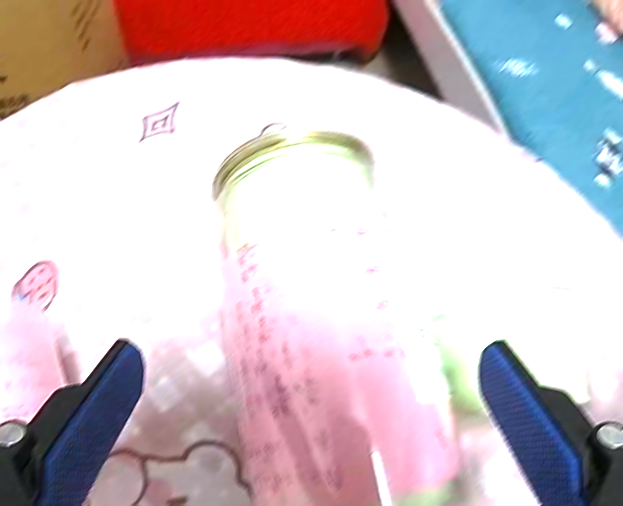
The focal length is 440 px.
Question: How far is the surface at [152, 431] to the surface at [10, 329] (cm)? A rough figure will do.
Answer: 7cm

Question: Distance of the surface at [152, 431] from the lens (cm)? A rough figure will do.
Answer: 16cm

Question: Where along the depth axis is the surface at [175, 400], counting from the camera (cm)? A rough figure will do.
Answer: 17cm

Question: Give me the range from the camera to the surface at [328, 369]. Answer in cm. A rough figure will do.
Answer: 11cm

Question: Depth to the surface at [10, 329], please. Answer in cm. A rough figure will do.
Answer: 13cm

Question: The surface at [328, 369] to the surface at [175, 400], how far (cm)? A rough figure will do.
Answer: 9cm

